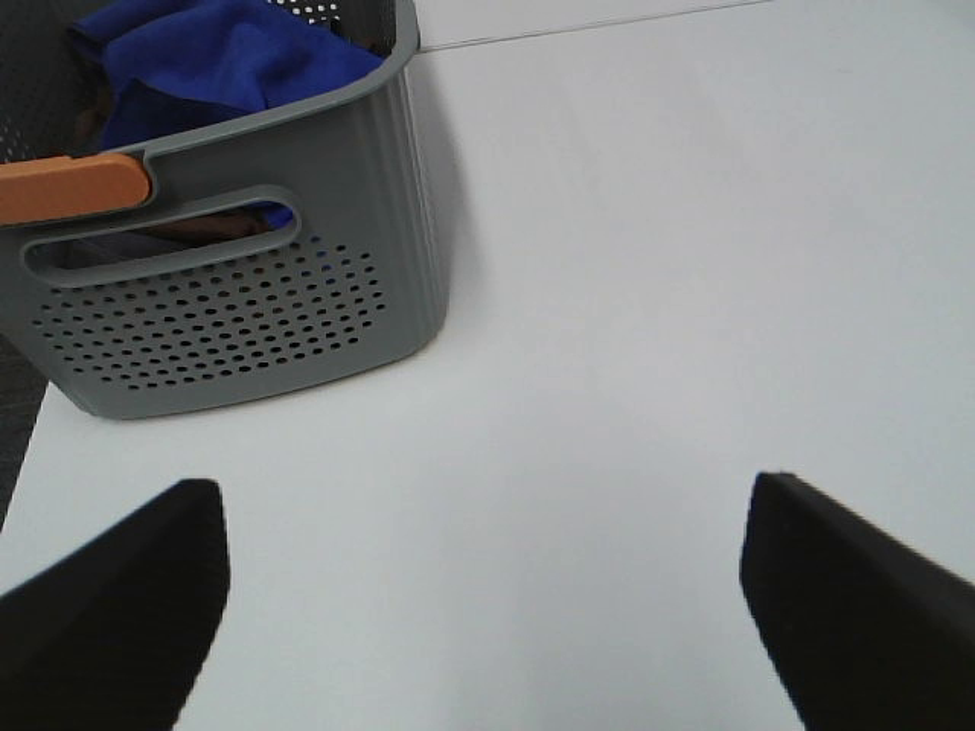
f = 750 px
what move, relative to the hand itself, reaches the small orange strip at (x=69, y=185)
Travel 161 mm to the left, 20 mm up and 202 mm forward.
